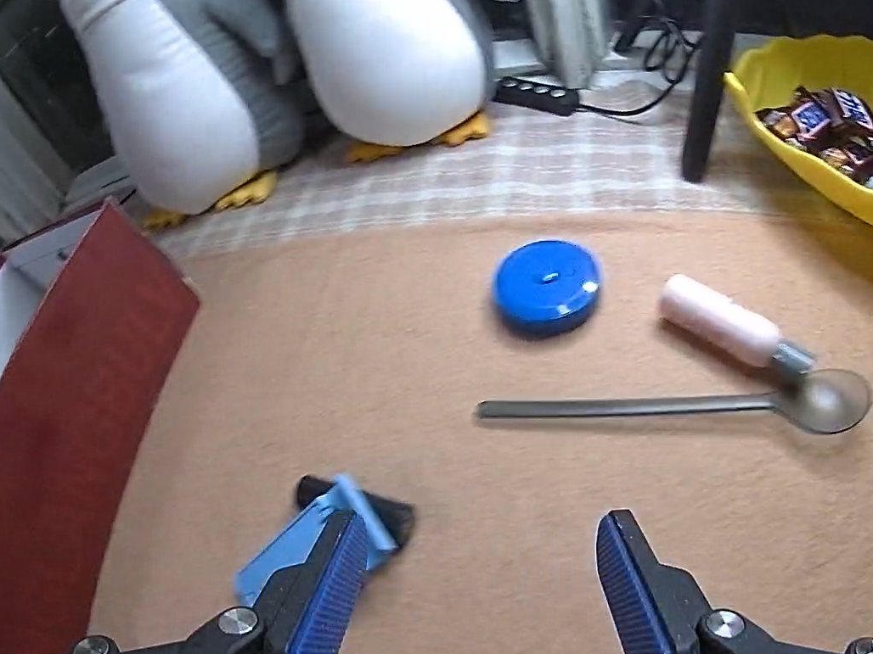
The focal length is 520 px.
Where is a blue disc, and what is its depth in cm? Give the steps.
Pixel: (545, 288)
Endpoints: (492, 287), (600, 287)
Apparent size = 600 - 492 = 108 px
True size ≈ 4.9 cm
Depth = focal length * true size / apparent size = 520 * 4.9 / 108 = 23.6 cm
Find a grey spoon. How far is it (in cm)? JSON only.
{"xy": [828, 403], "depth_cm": 17.3}
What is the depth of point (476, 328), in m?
0.245
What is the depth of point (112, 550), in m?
0.233
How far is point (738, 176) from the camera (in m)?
0.259
